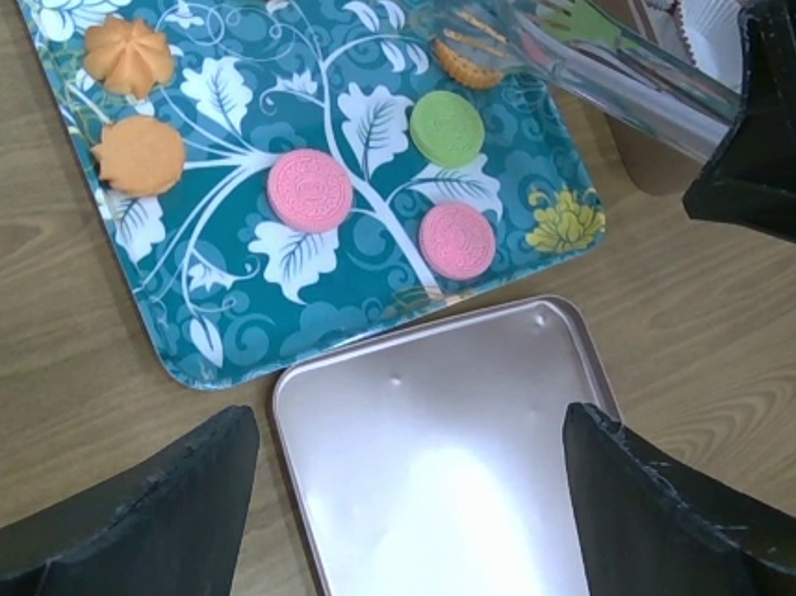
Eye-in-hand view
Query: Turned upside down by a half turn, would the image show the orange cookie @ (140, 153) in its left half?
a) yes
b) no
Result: b)
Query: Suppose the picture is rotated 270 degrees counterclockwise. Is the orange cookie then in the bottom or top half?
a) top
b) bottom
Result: a)
